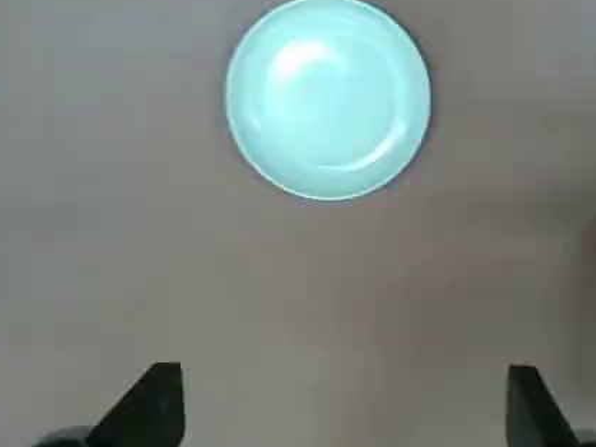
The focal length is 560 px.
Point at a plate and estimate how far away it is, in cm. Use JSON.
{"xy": [328, 95], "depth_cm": 55.9}
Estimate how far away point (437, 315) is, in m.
0.623
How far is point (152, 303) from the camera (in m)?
0.623
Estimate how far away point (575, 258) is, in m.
0.607
